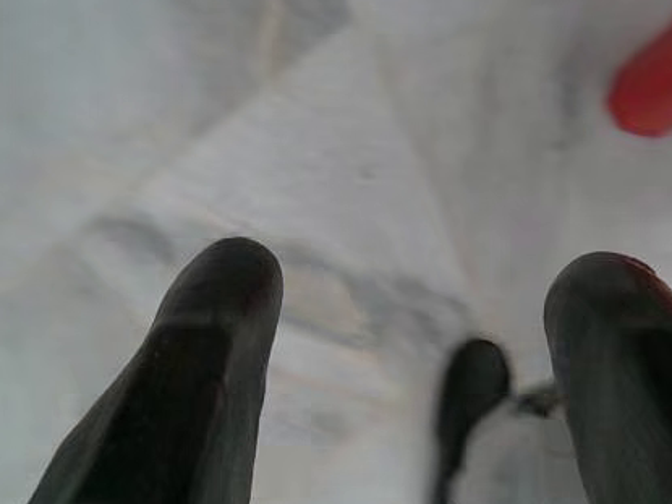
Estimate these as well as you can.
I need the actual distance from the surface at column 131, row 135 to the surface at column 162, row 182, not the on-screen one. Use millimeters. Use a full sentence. The surface at column 131, row 135 and the surface at column 162, row 182 sit about 59 mm from each other.
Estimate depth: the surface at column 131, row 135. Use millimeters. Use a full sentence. The distance between the lens and the surface at column 131, row 135 is 677 mm.
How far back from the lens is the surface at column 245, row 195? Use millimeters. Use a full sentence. Along the camera's viewing axis, the surface at column 245, row 195 is 663 mm out.
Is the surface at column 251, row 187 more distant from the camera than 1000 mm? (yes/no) No
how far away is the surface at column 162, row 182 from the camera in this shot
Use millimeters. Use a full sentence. Seen from the camera, the surface at column 162, row 182 lies at a depth of 668 mm.
